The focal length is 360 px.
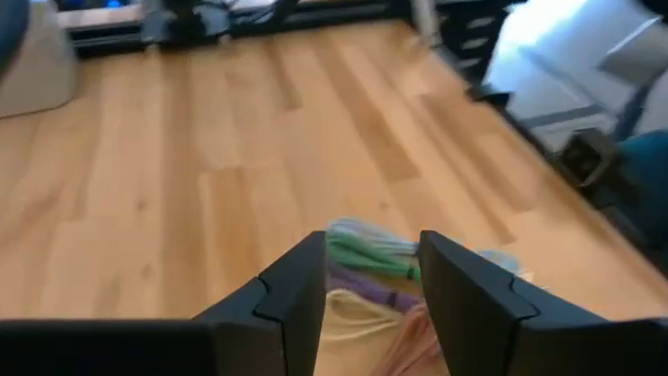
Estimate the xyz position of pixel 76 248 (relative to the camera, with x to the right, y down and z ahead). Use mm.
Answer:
(-225, 53, 317)

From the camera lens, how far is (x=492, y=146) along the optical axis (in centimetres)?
41.0

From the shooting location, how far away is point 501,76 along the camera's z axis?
2.04 m

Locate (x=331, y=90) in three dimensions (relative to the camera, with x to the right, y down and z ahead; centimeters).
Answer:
(-0.3, -13.1, 48.4)

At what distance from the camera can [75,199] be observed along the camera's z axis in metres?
0.35

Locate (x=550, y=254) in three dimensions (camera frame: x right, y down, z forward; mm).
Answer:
(193, 59, 313)

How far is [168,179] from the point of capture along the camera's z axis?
373 mm

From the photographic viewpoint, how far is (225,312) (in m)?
0.06

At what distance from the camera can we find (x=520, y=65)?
212.1cm

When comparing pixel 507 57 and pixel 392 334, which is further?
pixel 507 57

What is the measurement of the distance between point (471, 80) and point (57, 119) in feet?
1.76

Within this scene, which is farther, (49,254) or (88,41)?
(88,41)

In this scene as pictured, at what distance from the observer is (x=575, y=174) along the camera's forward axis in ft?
1.18

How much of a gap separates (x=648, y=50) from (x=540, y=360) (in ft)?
2.97

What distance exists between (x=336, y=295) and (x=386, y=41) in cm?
45.0

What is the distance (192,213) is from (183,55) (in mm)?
315

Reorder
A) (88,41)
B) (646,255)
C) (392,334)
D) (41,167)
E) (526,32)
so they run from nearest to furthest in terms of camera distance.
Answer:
(392,334) < (646,255) < (41,167) < (88,41) < (526,32)

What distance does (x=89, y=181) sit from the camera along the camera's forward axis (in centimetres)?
37.0

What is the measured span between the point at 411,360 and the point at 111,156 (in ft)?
1.20

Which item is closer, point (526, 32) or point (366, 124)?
point (366, 124)

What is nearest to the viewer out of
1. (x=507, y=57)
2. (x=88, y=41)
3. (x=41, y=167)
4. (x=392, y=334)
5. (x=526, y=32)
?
(x=392, y=334)

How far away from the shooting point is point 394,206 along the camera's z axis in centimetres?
35.0

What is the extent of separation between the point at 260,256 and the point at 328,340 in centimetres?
9.4
